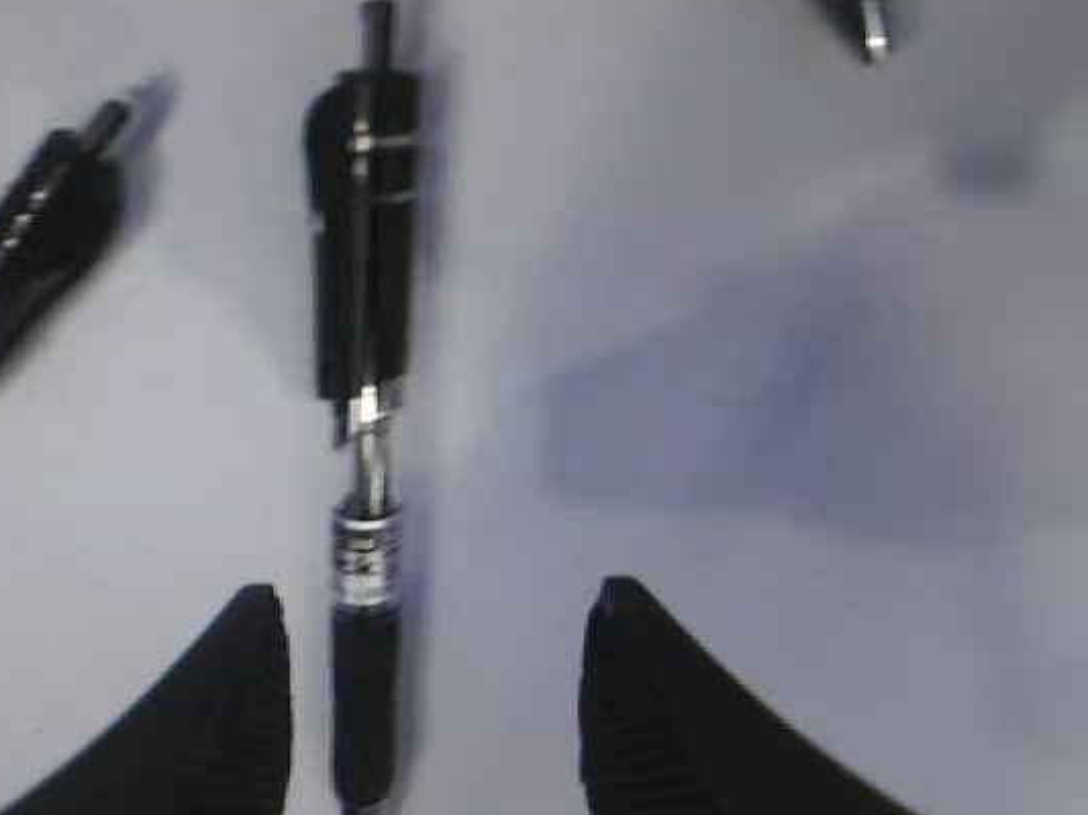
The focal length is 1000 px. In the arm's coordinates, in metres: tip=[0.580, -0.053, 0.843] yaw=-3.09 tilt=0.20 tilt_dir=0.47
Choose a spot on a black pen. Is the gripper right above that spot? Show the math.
Black pen: pixel (364, 562)
Spot straight below the gripper: (472, 432)
Gap right in the image: about -0.015 m
Gap up in the image: about -0.019 m
Image right, in the arm's axes = (cos(yaw), sin(yaw)) = (cos(-3.09), sin(-3.09)) = (-0.999, -0.052)
Image up, in the arm's axes = (-sin(yaw), cos(yaw)) = (0.052, -0.999)
Move = gap right * image right + gap up * image up = -0.015 * (-0.999, -0.052) + (-0.019) * (0.052, -0.999) = (0.014, 0.020) m
New position = tip + move = (0.580, -0.053) + (0.014, 0.020) = (0.594, -0.033) m
Length of the move = sqrt(0.014^2 + 0.020^2) = 0.024 m
Lined up (within 0.02 m)? 0.024 >= 0.02, so no
